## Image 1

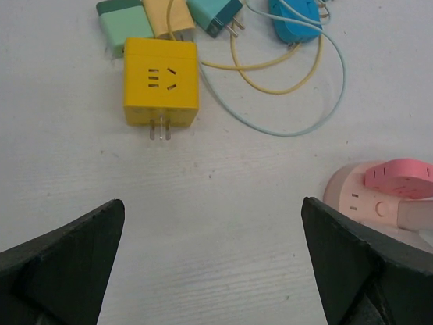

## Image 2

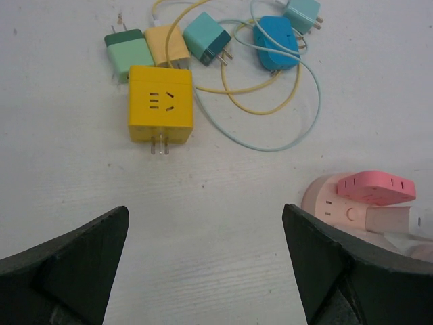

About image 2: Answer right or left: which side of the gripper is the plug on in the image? Right.
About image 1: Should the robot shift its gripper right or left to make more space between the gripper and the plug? Left.
